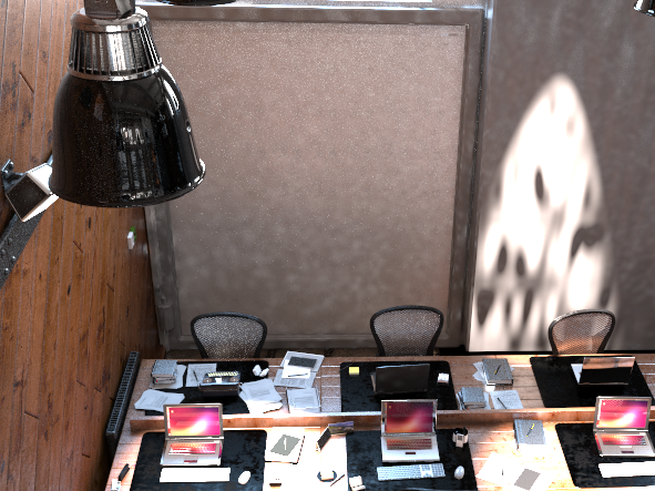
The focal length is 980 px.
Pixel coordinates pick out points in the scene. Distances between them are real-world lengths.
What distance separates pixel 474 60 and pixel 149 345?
3631mm

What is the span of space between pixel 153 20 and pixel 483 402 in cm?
384

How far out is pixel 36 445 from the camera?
527 centimetres

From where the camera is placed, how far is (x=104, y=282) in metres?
6.94

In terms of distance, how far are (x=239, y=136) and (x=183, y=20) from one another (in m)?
1.01

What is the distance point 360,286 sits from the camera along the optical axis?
8.86m

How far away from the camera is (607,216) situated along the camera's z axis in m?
8.18

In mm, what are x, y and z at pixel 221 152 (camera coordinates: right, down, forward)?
(-869, -761, 8279)

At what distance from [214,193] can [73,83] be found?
5701mm

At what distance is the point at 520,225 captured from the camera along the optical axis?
323 inches

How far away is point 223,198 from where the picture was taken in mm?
8469

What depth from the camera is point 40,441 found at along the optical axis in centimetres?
535

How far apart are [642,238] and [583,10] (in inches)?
81.4

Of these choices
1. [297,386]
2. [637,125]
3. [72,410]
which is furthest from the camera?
[637,125]

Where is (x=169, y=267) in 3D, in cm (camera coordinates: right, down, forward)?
(-137, 20, 871)

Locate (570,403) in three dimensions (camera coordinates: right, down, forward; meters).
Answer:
(1.78, 1.16, 7.06)

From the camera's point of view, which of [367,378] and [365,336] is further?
[365,336]

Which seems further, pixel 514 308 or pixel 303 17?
pixel 514 308

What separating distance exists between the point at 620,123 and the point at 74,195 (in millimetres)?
5888

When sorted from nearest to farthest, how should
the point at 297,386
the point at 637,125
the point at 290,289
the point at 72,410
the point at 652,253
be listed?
the point at 72,410 < the point at 297,386 < the point at 637,125 < the point at 652,253 < the point at 290,289

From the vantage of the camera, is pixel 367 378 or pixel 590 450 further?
pixel 367 378

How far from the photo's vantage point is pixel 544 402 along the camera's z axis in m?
7.07

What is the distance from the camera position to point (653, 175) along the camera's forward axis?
26.2 feet
